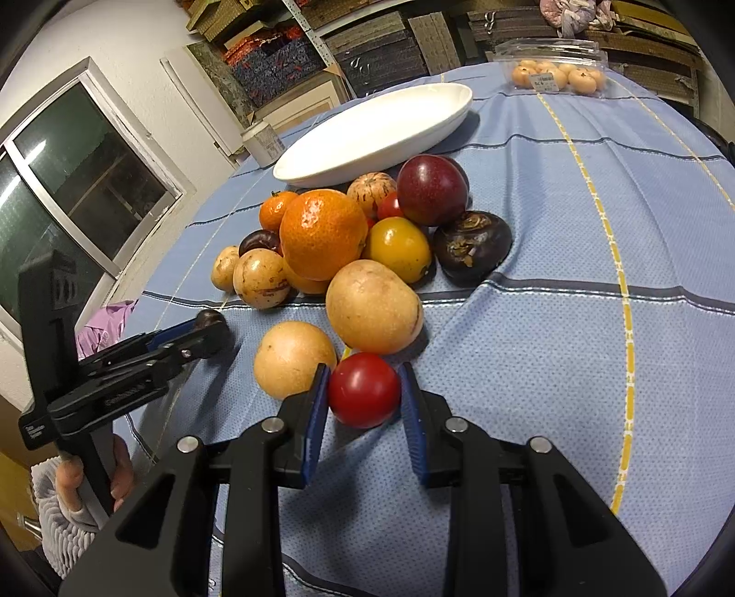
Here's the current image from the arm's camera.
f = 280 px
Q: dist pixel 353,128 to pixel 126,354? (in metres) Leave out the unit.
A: 0.404
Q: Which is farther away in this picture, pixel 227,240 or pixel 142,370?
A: pixel 227,240
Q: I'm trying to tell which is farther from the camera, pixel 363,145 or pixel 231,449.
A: pixel 363,145
